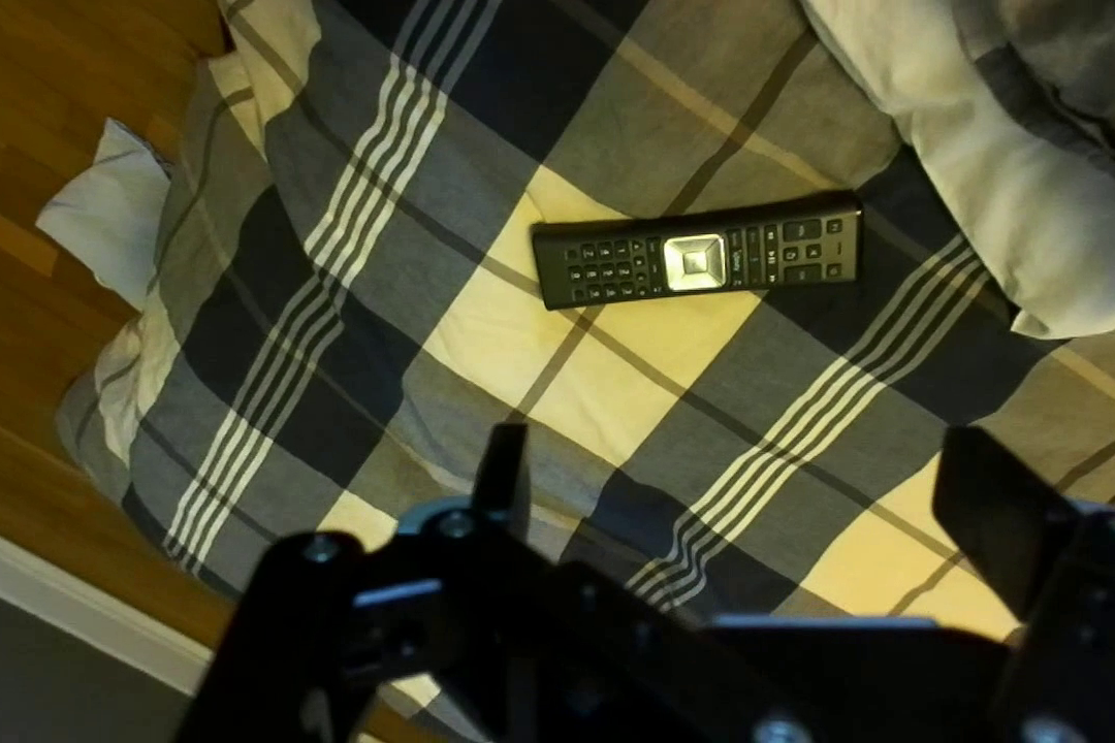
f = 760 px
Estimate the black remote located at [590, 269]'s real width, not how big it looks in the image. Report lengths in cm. 4.8 cm
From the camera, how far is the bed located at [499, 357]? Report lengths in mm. 497 mm
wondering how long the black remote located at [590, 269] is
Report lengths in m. 0.188 m
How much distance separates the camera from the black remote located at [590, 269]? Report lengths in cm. 45.1 cm
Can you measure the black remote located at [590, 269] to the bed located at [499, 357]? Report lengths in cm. 9.1 cm
